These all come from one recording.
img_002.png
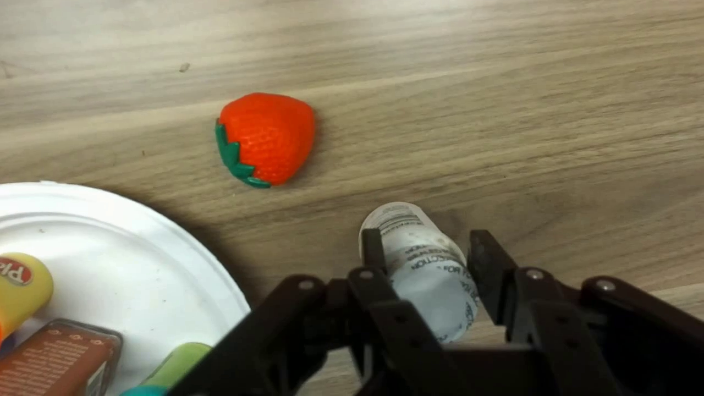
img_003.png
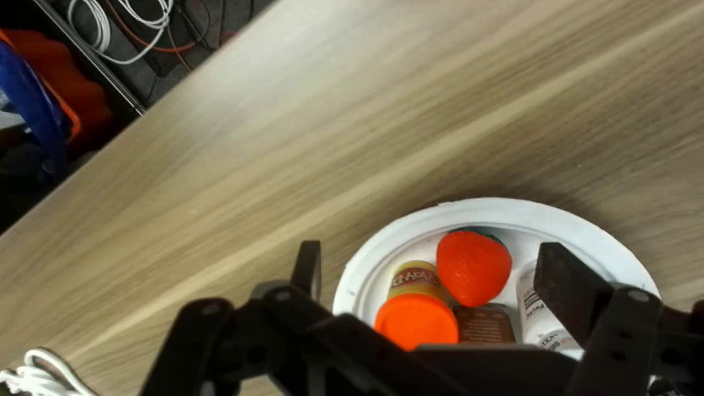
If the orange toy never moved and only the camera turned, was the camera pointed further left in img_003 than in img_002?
yes
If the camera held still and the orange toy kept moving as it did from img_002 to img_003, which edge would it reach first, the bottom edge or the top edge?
the bottom edge
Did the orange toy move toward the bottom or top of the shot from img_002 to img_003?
bottom
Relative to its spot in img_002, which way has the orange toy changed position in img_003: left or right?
right
